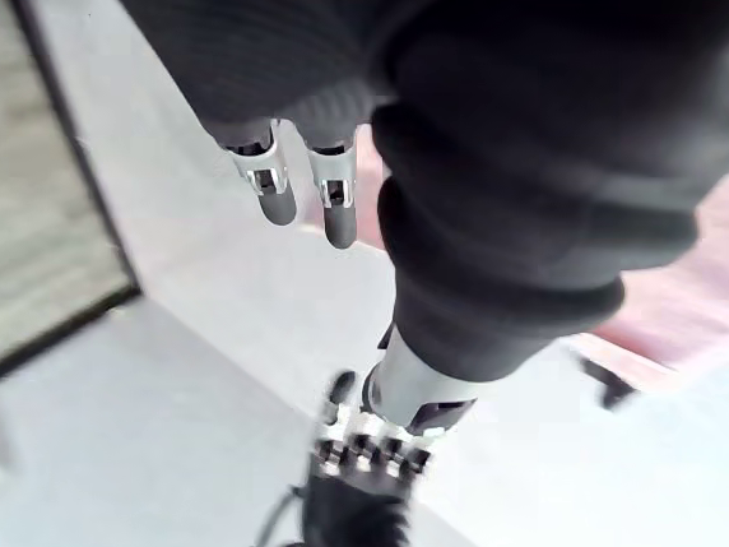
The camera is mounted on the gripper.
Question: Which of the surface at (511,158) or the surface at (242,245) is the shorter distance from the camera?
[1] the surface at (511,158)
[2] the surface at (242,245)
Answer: [1] the surface at (511,158)

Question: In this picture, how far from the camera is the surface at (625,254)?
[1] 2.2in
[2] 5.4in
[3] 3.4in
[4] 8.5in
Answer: [3] 3.4in

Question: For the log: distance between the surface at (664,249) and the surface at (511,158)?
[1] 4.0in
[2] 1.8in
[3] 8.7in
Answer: [2] 1.8in

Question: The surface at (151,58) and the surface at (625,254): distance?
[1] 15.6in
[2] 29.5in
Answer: [2] 29.5in

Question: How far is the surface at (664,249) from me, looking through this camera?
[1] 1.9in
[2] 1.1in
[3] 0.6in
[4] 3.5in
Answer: [4] 3.5in

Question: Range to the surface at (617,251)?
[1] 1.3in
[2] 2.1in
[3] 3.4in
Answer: [3] 3.4in

